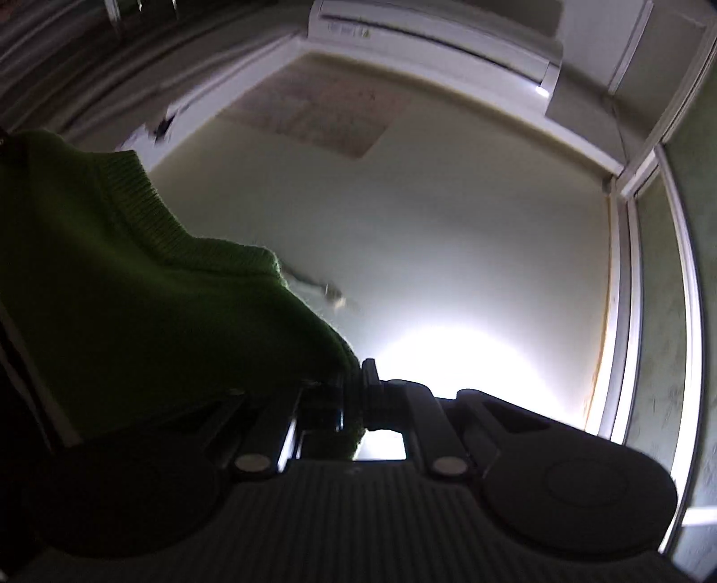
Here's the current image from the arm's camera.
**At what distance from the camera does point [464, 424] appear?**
Close to 7.6cm.

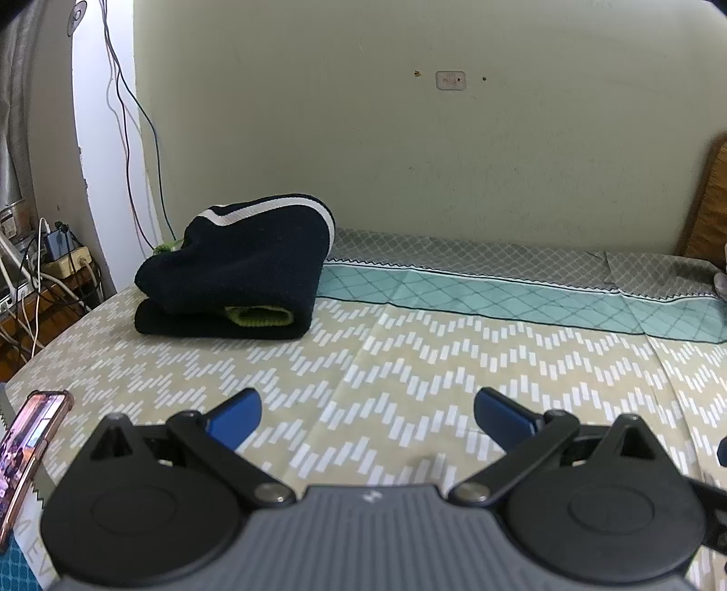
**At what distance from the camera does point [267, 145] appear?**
Close to 45.7cm.

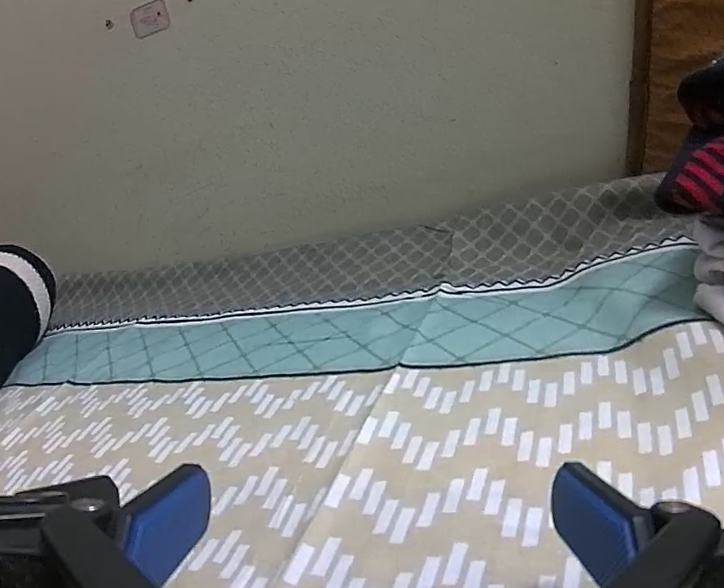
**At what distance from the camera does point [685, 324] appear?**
Close to 24.9cm.

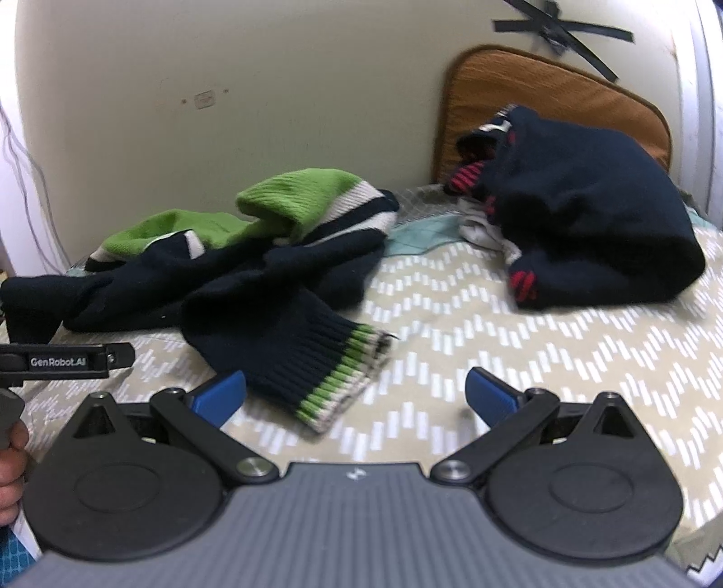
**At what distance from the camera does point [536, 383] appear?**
Close to 17.0cm.

